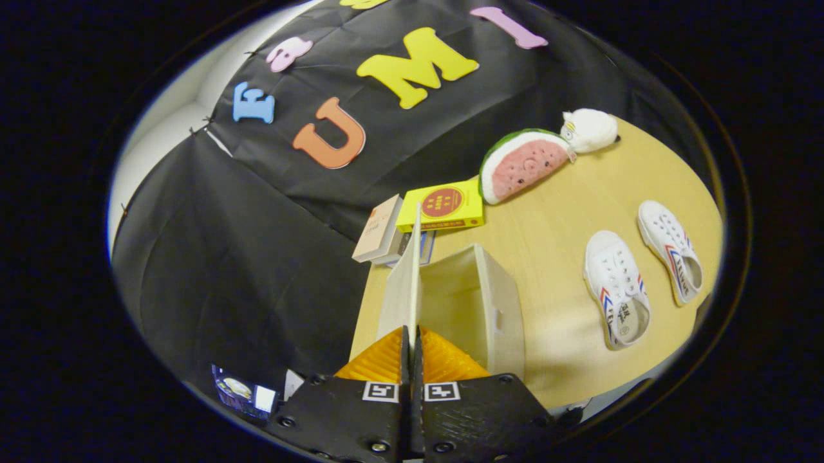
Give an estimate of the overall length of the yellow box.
Roughly 27.1cm
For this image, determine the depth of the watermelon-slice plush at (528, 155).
Roughly 45.1cm
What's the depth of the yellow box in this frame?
Roughly 61.9cm
